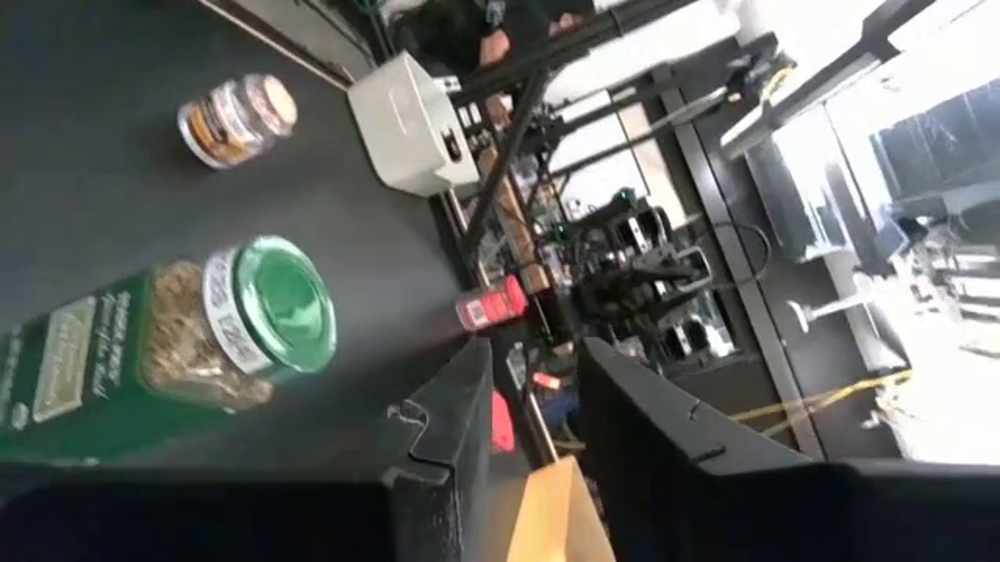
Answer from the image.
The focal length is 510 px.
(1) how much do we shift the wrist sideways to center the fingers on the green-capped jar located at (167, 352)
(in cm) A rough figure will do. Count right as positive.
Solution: -10
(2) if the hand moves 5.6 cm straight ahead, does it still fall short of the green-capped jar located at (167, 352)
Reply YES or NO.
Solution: NO.
